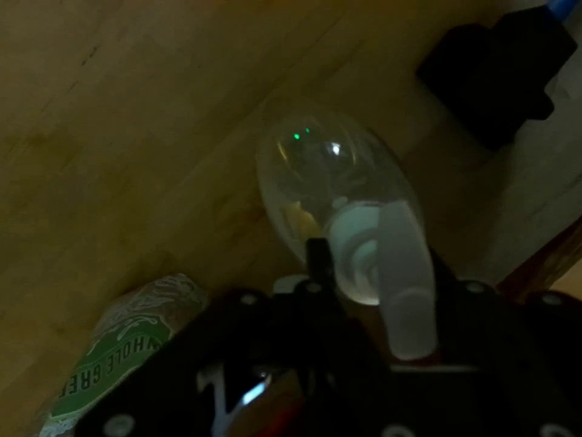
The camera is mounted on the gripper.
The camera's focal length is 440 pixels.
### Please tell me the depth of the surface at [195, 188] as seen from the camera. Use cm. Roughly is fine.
36

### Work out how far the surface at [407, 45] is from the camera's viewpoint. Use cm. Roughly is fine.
36

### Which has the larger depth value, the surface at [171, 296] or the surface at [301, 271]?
surface at [301, 271]

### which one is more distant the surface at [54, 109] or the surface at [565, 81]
surface at [565, 81]

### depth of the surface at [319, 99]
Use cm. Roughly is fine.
36

